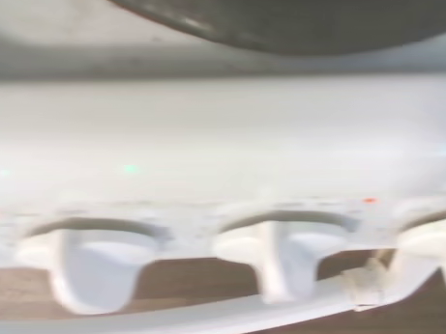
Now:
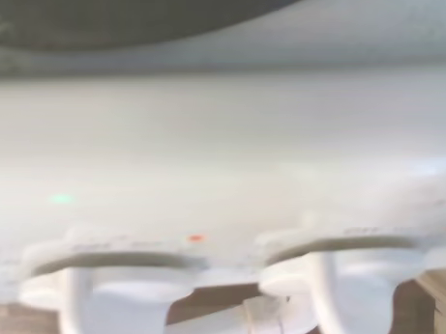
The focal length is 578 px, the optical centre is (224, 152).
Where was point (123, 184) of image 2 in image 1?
[347, 151]
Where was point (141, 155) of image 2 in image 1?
[366, 130]
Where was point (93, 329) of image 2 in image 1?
[285, 270]
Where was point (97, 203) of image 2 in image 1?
[322, 166]
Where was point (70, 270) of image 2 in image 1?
[271, 222]
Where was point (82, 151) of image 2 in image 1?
[325, 125]
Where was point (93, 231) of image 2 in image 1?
[303, 189]
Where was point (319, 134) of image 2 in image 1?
out of view
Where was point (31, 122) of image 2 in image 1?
[291, 103]
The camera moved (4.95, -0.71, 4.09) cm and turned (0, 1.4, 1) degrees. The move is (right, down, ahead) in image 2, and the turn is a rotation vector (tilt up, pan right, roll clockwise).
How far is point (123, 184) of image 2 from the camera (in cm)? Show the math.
Same point in image 1: (347, 151)
Lens distortion: small
With the camera's turn undone = (347, 151) rotated by (0, -1.4, -1) degrees = (332, 149)
Shift in x = 332 - 123 = 209 px
Pixels from centre = 332 - 224 = 108 px
Depth = (focal length * move right - pixels from centre * move ahead) / shift = (578 * 4.95 - 108 * 4.09) / 209 = (2861.1 - 441.72) / 209 = 2419.38 / 209 = 11.6 cm
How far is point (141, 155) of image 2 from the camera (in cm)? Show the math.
Same point in image 1: (366, 130)
Lens distortion: small
With the camera's turn undone = (366, 130) rotated by (0, -1.4, -1) degrees = (351, 128)
Shift in x = 351 - 141 = 210 px
Pixels from centre = 351 - 224 = 127 px
Depth = (focal length * move right - pixels from centre * move ahead) / shift = (578 * 4.95 - 127 * 4.09) / 210 = (2861.1 - 519.43) / 210 = 2341.67 / 210 = 11.2 cm
